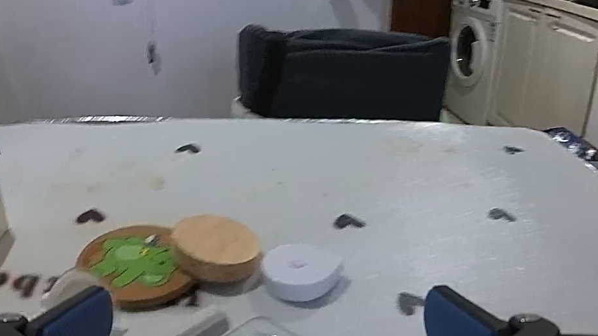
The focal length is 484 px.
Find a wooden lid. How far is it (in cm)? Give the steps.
Pixel: (216, 247)
Endpoints: (170, 246), (262, 253)
Apparent span = √((262 − 170)² + (253 − 246)²) = 92 px
True span ≈ 6.7 cm
Depth = focal length × true span / apparent span = 484 × 6.7 / 92 = 35.2 cm
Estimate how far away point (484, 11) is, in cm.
252.5
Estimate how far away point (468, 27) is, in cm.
276.5
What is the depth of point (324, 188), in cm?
48.7
